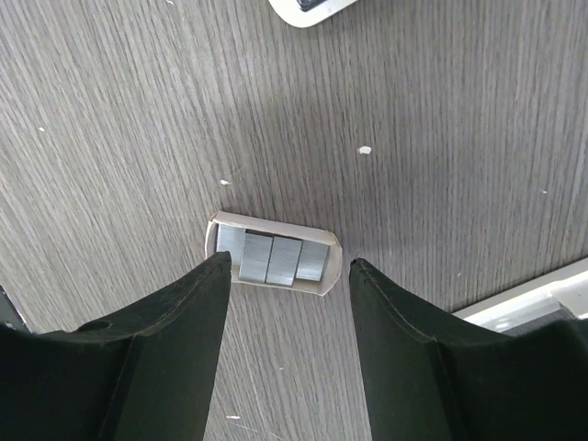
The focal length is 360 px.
i need the depth for the surface at (285, 283)
Use m. Roughly is fine.
Around 0.17 meters.
Which has the lower depth value, the surface at (179, 324) or the surface at (337, 74)?
The surface at (179, 324).
how far away is the surface at (573, 32) from the camera in this shot
Use m. Roughly is fine.
Around 0.13 meters.
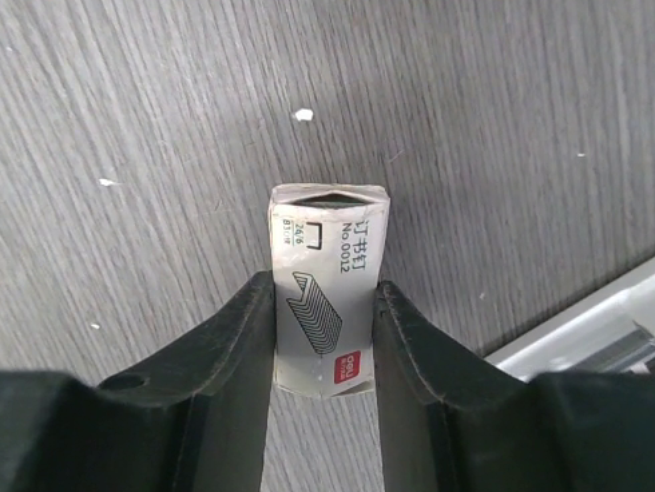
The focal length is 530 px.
i need the depth for the surface at (116, 349)
Use m. Roughly is fine.
Around 0.18 meters.
Which has the lower depth value, the surface at (112, 157) or the surface at (36, 447)?
The surface at (36, 447).
how far away is the surface at (456, 214) from the camera in this shot
Use m. Roughly is fine.
Around 0.16 meters.
